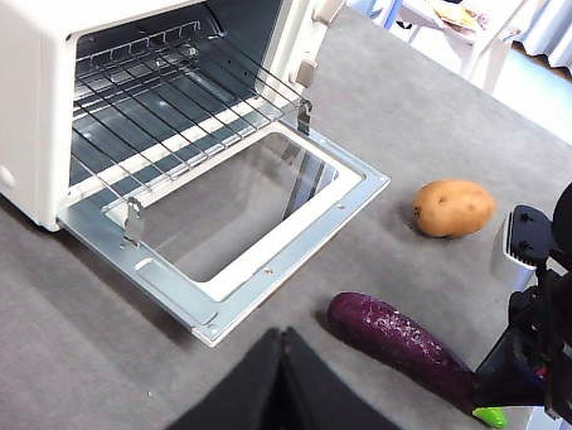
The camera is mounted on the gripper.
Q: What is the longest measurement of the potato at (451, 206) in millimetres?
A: ~86mm
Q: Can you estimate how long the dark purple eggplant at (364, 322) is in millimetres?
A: ~133mm
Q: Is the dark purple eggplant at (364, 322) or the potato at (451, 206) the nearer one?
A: the dark purple eggplant
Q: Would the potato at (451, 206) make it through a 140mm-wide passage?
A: yes
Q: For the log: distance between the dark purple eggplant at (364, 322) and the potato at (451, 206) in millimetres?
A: ~189mm
